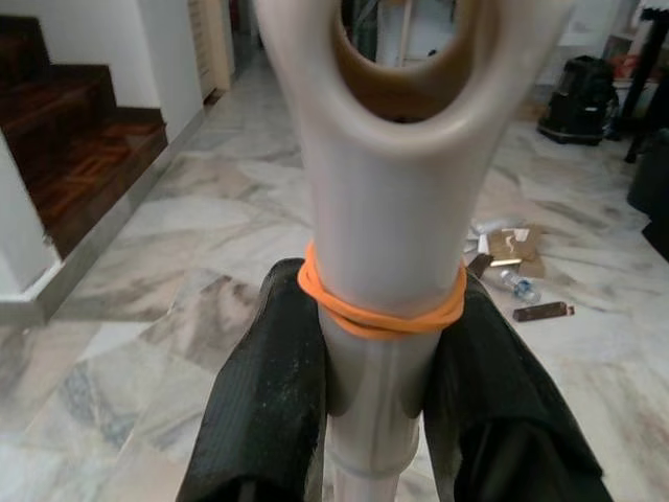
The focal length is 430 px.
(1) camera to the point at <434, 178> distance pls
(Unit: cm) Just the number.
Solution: 7.6
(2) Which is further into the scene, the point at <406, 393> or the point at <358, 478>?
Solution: point at <358, 478>
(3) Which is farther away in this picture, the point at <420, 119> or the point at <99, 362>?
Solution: point at <99, 362>
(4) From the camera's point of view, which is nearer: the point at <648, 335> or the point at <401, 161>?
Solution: point at <401, 161>
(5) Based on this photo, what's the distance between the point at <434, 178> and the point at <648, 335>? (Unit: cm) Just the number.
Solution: 134.5
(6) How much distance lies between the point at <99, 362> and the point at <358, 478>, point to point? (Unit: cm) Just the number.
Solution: 109.2
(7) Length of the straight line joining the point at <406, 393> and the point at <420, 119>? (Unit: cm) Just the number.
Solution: 4.9
